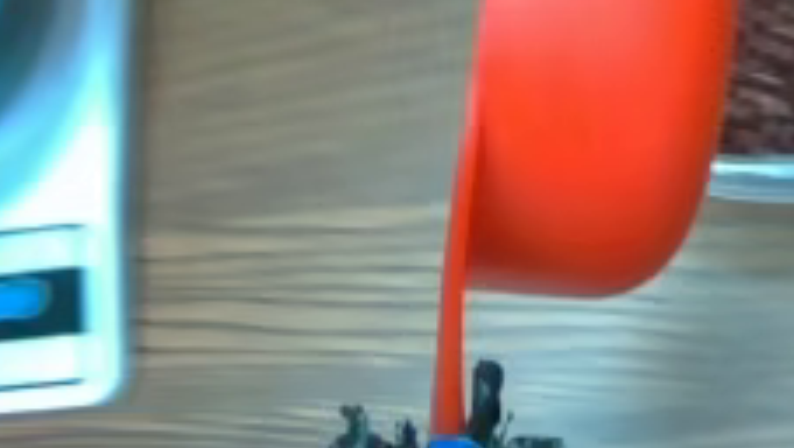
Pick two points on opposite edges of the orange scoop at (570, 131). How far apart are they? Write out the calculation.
Actual size ≈ 2.6 cm
Endpoints: (468, 116), (710, 152)
Size in the image = √((710 - 468)² + (152 - 116)²) = 245 px
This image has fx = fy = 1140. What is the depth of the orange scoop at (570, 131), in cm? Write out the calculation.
Depth = focal length · actual size / size in the image = 1140 · 2.6 / 245 = 12.1 cm
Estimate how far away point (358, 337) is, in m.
0.392
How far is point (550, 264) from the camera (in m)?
0.126
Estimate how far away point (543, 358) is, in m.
0.379
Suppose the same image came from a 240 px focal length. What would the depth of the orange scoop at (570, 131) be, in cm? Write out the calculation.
Depth = focal length · actual size / size in the image = 240 · 2.6 / 245 = 2.5 cm
